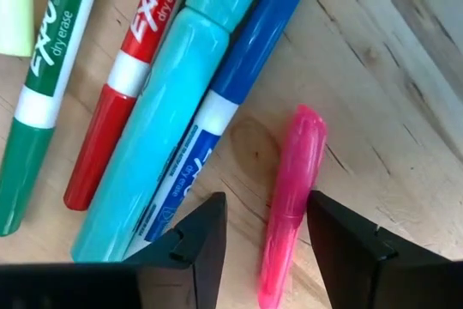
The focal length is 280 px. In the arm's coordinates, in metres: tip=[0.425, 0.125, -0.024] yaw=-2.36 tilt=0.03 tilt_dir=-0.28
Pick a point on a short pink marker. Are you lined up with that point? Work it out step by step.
Short pink marker: pixel (290, 202)
Where the gripper would land: (267, 203)
Error right in the image ≈ 0.007 m
Error up in the image ≈ 0.006 m
Image right, in the arm's axes = (cos(yaw), sin(yaw)) = (cos(-2.36), sin(-2.36)) = (-0.710, -0.704)
Image up, in the arm's axes = (-sin(yaw), cos(yaw)) = (0.704, -0.710)
Move = error right × image right + error up × image up = 0.007 × (-0.710, -0.704) + 0.006 × (0.704, -0.710) = (-0.001, -0.009) m
Target = tip + move = (0.425, 0.125) + (-0.001, -0.009) = (0.424, 0.116) m
Length of the move = √((-0.001)² + (-0.009)²) = 0.009 m
Lined up (within 0.02 m)? 0.009 < 0.02, so yes
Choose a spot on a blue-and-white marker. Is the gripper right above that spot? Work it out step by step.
Blue-and-white marker: pixel (221, 128)
Where the gripper would land: (267, 203)
Error right in the image ≈ -0.016 m
Error up in the image ≈ 0.032 m
Image right, in the arm's axes = (cos(yaw), sin(yaw)) = (cos(-2.36), sin(-2.36)) = (-0.710, -0.704)
Image up, in the arm's axes = (-sin(yaw), cos(yaw)) = (0.704, -0.710)
Move = error right × image right + error up × image up = -0.016 × (-0.710, -0.704) + 0.032 × (0.704, -0.710) = (0.034, -0.011) m
Target = tip + move = (0.425, 0.125) + (0.034, -0.011) = (0.459, 0.114) m
Length of the move = √(0.034² + (-0.011)²) = 0.036 m
Lined up (within 0.02 m)? 0.036 ≥ 0.02, so no
